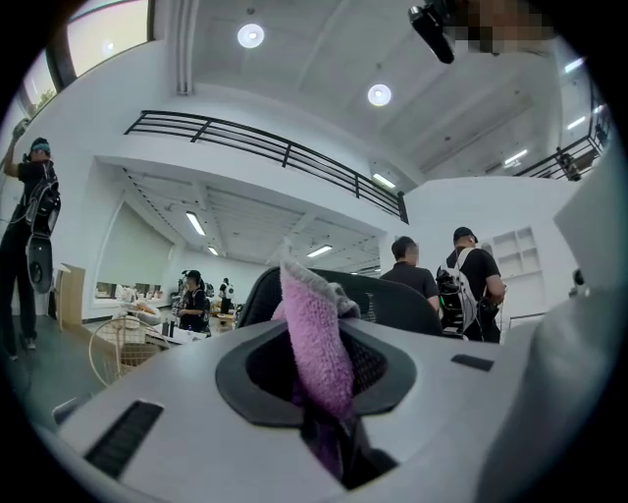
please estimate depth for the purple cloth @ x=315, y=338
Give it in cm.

8

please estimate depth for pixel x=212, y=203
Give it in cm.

225

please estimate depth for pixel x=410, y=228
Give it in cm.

273

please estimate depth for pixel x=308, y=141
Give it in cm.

249

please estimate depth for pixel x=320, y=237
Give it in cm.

329

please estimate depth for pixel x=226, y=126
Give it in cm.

169

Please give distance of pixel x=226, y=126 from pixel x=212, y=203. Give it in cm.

130

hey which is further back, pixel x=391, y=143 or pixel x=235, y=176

pixel x=391, y=143

